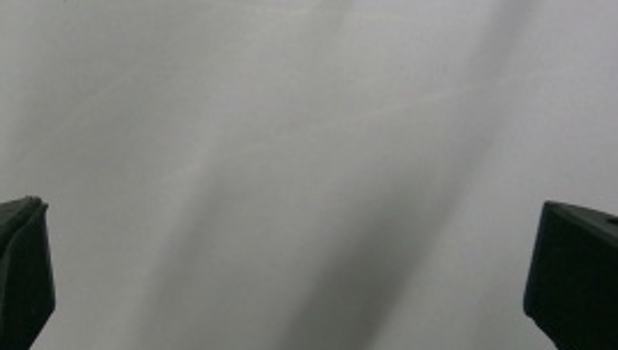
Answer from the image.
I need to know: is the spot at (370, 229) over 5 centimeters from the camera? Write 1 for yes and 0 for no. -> 1
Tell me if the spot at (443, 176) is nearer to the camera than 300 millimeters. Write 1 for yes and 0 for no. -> 1
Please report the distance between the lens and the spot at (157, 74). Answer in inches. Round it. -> About 5 inches.
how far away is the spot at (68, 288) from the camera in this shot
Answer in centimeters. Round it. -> The depth is 13 centimeters.
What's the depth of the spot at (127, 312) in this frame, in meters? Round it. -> Around 0.13 meters.
